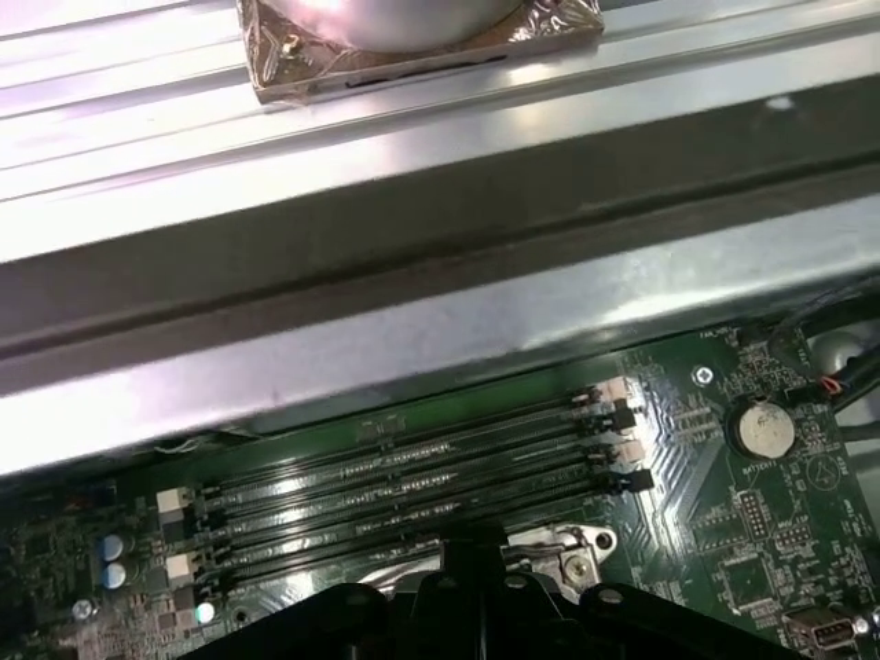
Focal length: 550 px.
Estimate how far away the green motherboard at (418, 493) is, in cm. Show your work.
True size: about 29.5 cm
Opposite edges: (29, 494), (861, 492)
Size in pixels = sqrt((861 - 29)^2 + (494 - 492)^2) = 832 px
Distance from the camera = focal length * true size / size in pixels = 550 * 29.5 / 832 = 19.5 cm
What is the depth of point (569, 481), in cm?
19.3
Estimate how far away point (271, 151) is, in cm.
24.0
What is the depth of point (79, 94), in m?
0.244
